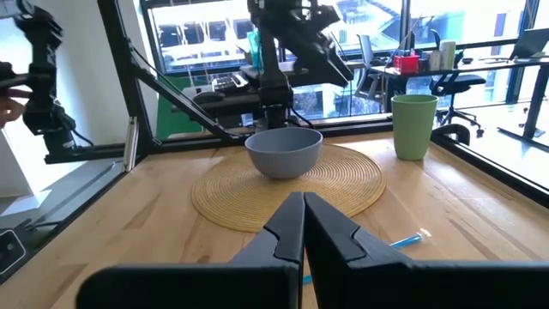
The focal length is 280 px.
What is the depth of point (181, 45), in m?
3.276
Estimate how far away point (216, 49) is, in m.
3.296
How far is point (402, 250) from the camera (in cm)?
33.3
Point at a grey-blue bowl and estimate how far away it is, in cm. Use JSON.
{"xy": [275, 144], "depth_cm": 58.6}
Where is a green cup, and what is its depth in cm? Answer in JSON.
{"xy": [414, 106], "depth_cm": 52.1}
